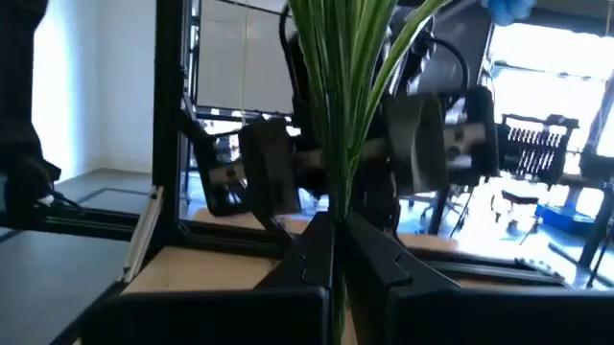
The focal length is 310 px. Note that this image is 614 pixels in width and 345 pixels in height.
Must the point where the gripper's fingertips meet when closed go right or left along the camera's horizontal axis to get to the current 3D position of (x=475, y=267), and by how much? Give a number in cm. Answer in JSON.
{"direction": "right", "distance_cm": 29.7}

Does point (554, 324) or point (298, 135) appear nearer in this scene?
point (554, 324)

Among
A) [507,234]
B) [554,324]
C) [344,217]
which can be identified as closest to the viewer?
[554,324]

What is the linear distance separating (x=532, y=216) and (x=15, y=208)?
4.09 metres

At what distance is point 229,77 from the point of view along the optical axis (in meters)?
2.75

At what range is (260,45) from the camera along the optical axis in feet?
8.87

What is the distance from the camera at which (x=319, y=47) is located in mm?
97

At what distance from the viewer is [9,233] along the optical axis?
1.682 ft

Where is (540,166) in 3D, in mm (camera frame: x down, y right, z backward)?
(-47, 1519, -2061)

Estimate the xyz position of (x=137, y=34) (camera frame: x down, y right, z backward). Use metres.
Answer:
(-1.325, -1.679, -2.950)

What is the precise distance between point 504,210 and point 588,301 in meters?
3.98

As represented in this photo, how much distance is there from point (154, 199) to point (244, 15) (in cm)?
258.7

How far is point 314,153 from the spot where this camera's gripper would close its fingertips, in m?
0.08

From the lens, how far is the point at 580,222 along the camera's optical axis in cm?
312.3

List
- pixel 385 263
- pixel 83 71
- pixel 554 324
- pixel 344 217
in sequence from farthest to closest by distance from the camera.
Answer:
pixel 83 71 > pixel 344 217 > pixel 385 263 > pixel 554 324

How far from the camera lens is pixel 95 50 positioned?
2.93 m

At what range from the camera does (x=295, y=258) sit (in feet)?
0.23

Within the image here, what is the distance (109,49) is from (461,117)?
364.1 centimetres

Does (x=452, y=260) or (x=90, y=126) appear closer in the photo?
(x=452, y=260)

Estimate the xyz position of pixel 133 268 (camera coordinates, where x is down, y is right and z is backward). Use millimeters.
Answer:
(138, -259, -446)

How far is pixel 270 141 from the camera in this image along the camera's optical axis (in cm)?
17.6

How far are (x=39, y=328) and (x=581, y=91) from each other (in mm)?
4494

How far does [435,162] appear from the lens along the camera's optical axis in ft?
0.54

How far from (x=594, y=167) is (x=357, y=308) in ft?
11.08

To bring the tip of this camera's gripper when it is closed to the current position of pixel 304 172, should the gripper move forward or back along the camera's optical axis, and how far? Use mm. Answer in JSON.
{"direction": "forward", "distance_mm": 76}

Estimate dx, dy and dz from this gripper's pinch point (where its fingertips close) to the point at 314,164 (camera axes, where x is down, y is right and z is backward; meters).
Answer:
(-0.024, -0.010, -0.076)

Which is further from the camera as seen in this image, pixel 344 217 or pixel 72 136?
pixel 72 136
